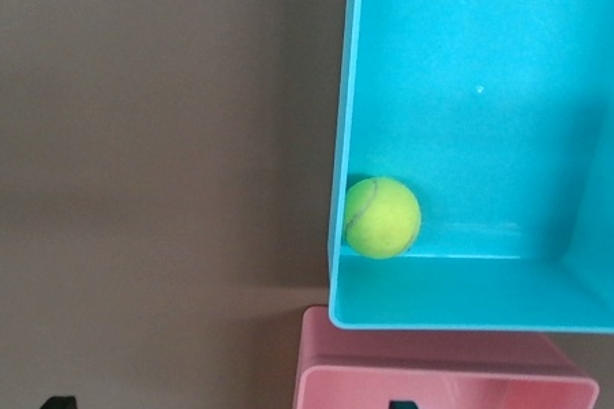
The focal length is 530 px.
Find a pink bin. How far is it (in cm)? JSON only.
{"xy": [501, 396], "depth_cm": 54.1}
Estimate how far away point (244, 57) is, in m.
0.404
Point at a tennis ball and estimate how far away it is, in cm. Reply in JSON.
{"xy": [382, 211], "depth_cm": 40.3}
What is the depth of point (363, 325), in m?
0.388
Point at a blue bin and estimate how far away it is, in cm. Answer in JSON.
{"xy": [524, 62], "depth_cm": 40.8}
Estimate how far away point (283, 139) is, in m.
0.431
